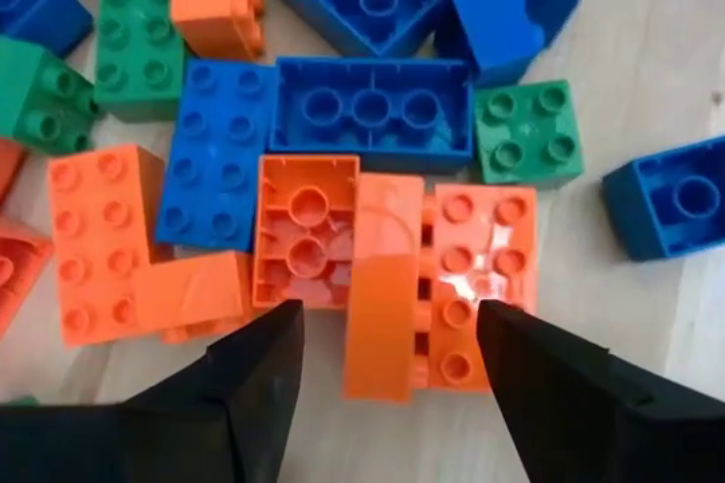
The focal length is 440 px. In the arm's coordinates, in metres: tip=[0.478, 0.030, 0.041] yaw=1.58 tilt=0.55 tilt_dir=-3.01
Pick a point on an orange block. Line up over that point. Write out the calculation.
Orange block: pixel (381, 285)
Going straight down, the gripper lands at: (394, 318)
Error right in the image ≈ -0.004 m
Error up in the image ≈ 0.009 m
Image right, in the arm's axes = (cos(yaw), sin(yaw)) = (cos(1.58), sin(1.58)) = (-0.009, 1.000)
Image up, in the arm's axes = (-sin(yaw), cos(yaw)) = (-1.000, -0.009)
Move = error right · image right + error up · image up = -0.004 · (-0.009, 1.000) + 0.009 · (-1.000, -0.009) = (-0.009, -0.004) m
Goal = tip + move = (0.478, 0.030) + (-0.009, -0.004) = (0.469, 0.026) m
Distance to move = √((-0.009)² + (-0.004)²) = 0.010 m
Lined up to begin with (within 0.02 m)? 0.010 < 0.02, so yes
